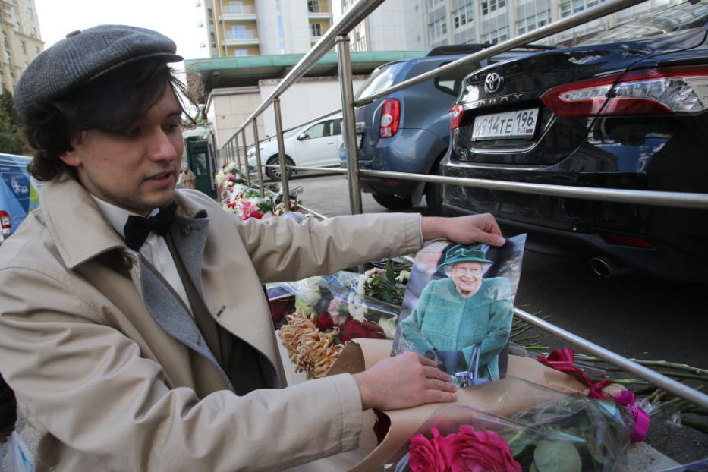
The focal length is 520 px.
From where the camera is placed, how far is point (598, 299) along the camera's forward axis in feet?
10.0

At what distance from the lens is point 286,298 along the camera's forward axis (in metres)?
2.02

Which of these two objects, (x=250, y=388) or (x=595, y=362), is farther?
(x=595, y=362)

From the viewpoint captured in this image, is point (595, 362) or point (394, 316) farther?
point (595, 362)

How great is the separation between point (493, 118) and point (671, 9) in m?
1.16

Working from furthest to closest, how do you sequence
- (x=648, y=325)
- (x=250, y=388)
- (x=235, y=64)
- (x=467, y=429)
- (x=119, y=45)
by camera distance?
1. (x=235, y=64)
2. (x=648, y=325)
3. (x=250, y=388)
4. (x=119, y=45)
5. (x=467, y=429)

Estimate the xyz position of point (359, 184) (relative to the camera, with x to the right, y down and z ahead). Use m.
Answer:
(0.02, -0.22, 2.17)

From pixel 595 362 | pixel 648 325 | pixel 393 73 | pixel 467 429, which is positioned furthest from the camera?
pixel 393 73

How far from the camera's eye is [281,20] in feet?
182

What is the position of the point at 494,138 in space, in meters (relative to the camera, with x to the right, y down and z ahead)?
(0.73, -0.51, 2.74)

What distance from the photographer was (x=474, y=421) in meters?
0.89

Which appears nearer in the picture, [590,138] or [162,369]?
[162,369]

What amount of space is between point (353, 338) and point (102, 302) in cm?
67

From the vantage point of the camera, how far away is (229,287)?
1.30 metres

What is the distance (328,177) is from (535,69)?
1211 cm

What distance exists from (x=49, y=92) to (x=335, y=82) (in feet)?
72.8

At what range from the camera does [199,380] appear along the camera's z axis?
1192 mm

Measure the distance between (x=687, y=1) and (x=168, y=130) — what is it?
2.88m

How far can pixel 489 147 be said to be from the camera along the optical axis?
109 inches

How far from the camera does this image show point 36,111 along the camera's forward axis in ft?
3.64

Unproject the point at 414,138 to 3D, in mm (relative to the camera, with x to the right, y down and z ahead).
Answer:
(563, -904, 4869)

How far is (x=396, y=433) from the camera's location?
886mm

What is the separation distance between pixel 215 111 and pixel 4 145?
22282 millimetres
